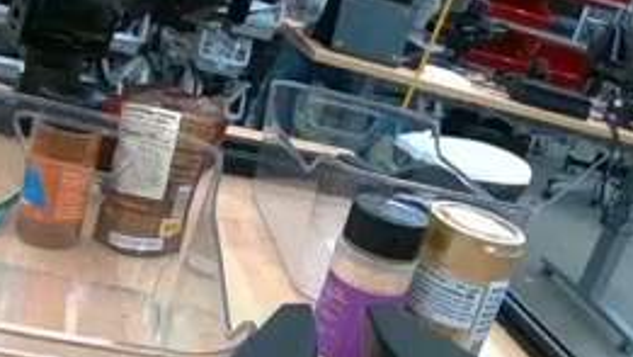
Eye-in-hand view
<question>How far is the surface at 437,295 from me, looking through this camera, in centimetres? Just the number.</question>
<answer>45.0</answer>
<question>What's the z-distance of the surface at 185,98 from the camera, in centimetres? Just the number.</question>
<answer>53.6</answer>
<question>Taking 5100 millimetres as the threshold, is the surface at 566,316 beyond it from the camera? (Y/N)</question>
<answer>N</answer>
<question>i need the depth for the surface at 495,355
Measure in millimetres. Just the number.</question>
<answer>563</answer>
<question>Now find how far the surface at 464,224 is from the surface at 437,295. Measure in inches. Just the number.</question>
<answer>1.7</answer>
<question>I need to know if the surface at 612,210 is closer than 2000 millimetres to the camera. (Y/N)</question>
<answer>N</answer>
